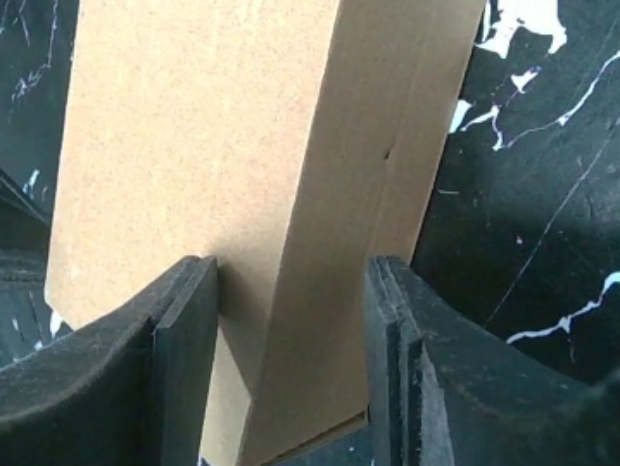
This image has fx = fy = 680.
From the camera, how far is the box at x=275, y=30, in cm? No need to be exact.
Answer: 13 centimetres.
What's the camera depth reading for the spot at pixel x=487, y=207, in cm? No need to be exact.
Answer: 16 centimetres.
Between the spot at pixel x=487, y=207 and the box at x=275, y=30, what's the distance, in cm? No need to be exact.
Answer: 7 centimetres.
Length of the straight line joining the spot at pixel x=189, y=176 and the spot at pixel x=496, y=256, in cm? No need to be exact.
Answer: 7 centimetres.
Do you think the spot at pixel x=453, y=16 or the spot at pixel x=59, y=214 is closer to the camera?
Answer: The spot at pixel x=453, y=16.
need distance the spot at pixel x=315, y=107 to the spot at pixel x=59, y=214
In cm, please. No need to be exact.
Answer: 10 centimetres.
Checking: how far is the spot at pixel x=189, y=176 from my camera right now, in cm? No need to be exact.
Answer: 15 centimetres.
